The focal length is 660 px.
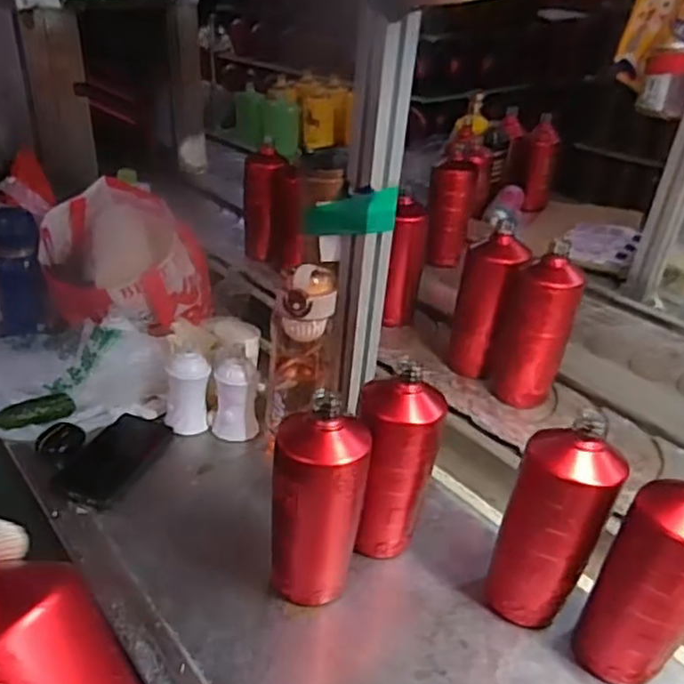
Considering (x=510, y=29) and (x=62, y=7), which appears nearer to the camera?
(x=62, y=7)

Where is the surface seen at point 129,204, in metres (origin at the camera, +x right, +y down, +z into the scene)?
(-0.331, -0.206, 1.042)

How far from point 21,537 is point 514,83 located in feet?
8.48

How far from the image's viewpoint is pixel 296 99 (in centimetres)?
222.9

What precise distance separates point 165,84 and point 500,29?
1255 millimetres

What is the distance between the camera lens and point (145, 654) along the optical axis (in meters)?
0.53

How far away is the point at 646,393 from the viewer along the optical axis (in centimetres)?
98.0

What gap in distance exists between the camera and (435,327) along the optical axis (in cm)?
110.0

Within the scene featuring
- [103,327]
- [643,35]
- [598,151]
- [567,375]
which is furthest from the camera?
[598,151]

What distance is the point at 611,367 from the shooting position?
1.00 m

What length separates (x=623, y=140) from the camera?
2219mm

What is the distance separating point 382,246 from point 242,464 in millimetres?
301

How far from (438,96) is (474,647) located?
2.27 metres

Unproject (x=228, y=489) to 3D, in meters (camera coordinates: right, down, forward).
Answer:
(-0.133, 0.172, 0.740)

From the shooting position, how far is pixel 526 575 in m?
0.60

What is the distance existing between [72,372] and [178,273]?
7.72 inches

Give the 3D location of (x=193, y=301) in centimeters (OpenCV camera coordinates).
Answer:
(-21.8, -5.5, 96.5)

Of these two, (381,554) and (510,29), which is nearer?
(381,554)

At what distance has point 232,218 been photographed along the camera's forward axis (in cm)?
156.1

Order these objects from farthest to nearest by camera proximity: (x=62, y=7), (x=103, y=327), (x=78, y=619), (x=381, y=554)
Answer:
(x=62, y=7)
(x=103, y=327)
(x=381, y=554)
(x=78, y=619)

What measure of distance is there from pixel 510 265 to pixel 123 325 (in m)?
0.52

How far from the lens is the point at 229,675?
1.734 ft

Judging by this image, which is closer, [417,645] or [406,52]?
[417,645]
